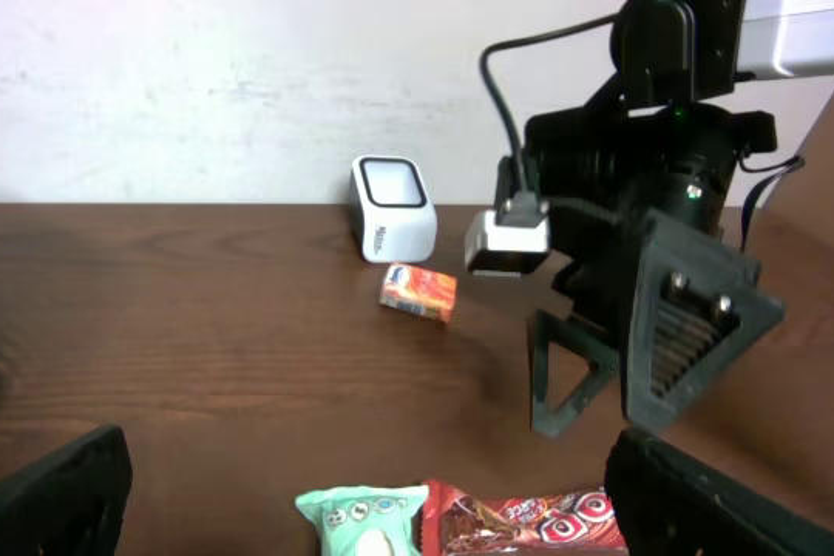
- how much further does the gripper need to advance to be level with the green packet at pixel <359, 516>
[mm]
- 138 millimeters or so.
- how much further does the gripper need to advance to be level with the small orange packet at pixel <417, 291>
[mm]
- 387 millimeters or so.
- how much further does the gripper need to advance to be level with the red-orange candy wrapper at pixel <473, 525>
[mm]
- 156 millimeters or so.
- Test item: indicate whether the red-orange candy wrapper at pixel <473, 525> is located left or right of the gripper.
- Going by the photo, right.
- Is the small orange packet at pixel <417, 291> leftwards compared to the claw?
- no
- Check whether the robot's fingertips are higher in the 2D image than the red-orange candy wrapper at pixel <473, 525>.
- Yes.
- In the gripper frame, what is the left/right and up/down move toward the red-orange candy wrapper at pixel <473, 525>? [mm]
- Go 73 millimeters right and 223 millimeters down.
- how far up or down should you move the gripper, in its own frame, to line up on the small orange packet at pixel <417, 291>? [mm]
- It's 166 millimeters down.
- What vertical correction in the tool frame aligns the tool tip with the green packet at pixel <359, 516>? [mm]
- Move 190 millimeters down.
